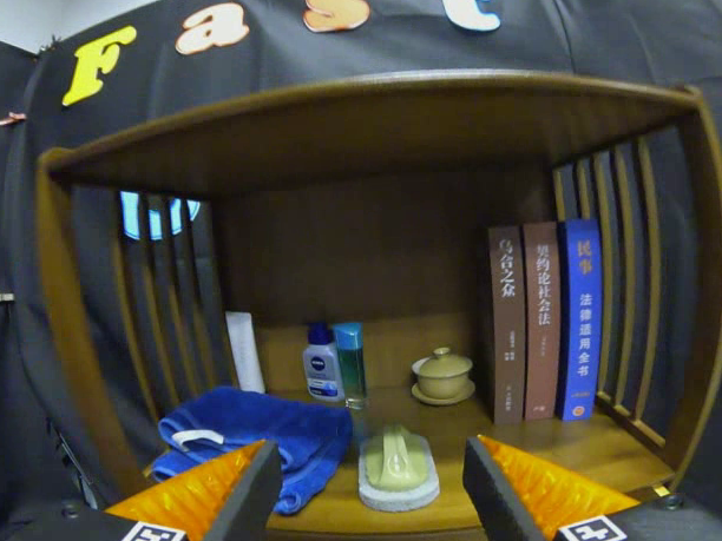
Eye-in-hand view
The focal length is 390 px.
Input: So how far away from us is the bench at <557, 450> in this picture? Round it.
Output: Roughly 33 centimetres
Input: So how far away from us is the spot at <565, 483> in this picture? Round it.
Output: Roughly 9 centimetres
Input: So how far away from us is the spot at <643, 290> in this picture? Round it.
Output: Roughly 34 centimetres
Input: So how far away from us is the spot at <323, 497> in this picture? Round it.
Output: Roughly 31 centimetres
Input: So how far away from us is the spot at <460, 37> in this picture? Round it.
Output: Roughly 97 centimetres
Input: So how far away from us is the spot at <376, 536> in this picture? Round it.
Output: Roughly 25 centimetres
